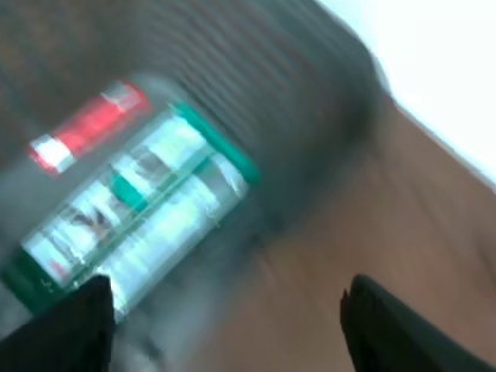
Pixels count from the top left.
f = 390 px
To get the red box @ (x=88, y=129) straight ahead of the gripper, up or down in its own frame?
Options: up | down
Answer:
down
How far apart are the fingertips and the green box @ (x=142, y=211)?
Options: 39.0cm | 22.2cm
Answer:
39.0cm
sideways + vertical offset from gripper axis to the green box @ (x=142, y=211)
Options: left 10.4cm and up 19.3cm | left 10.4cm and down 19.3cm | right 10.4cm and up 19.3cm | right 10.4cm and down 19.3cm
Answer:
left 10.4cm and down 19.3cm
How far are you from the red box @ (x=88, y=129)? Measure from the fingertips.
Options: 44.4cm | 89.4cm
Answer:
44.4cm
